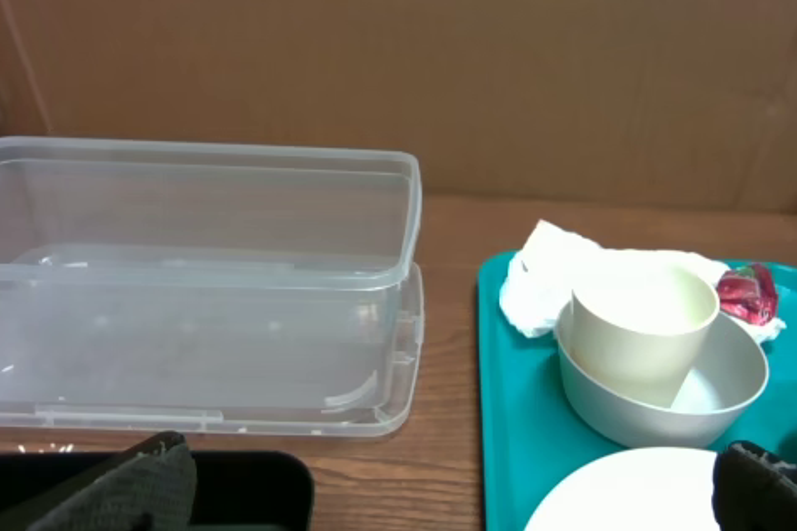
Question: Is the gripper going to be short of the red wrapper scrap at pixel (745, 288) even after moving 37 centimetres in the direction it points? Answer yes or no.
Answer: no

Question: What is the Euclidean distance from the gripper fingertips to the white napkin at pixel (559, 254)?
Answer: 36.6 centimetres

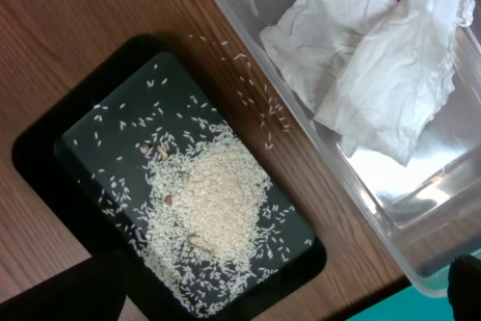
Question: Is the gripper going to be short of the shallow black rectangular tray at pixel (54, 160) even after moving 40 centimetres in the direction it points? Answer yes or no.
Answer: no

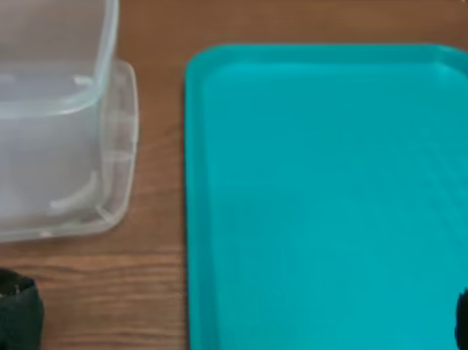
Question: Is the gripper going to be short of the teal tray at pixel (386, 189) even after moving 8 centimetres in the direction it points? Answer yes or no.
Answer: yes

